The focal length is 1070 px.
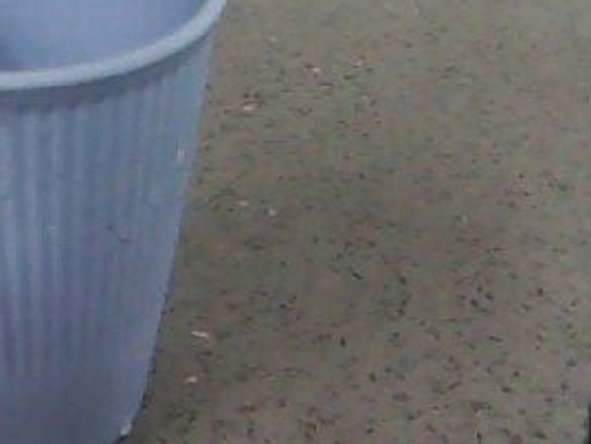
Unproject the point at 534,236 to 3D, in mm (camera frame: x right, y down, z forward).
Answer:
(70, 4, 328)

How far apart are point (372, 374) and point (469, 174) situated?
10.2 centimetres

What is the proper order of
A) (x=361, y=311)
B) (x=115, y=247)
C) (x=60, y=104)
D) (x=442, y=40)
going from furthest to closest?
1. (x=442, y=40)
2. (x=361, y=311)
3. (x=115, y=247)
4. (x=60, y=104)

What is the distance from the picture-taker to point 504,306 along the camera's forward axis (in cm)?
30.0

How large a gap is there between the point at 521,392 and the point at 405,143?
11.4 centimetres

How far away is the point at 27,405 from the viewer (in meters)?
0.22

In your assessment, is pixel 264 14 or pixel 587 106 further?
pixel 264 14

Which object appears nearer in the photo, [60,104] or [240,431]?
[60,104]

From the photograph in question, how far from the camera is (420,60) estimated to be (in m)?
0.41

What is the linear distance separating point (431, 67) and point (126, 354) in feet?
0.73

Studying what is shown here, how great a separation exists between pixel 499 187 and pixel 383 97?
62 millimetres

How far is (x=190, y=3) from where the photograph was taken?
208mm

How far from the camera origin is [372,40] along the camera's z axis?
1.379 ft

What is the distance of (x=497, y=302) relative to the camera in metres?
0.30

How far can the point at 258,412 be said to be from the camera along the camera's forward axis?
258 millimetres

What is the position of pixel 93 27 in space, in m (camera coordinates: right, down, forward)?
(-0.044, -0.042, 0.229)

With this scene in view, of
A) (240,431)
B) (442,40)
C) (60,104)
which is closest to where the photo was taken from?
(60,104)

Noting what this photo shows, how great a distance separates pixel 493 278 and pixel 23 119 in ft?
0.57

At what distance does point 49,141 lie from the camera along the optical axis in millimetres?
173

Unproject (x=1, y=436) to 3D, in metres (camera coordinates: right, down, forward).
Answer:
(-0.061, 0.045, 0.223)

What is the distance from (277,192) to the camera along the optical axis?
333 mm

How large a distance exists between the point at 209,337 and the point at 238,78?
140 mm

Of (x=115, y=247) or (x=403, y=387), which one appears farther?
(x=403, y=387)
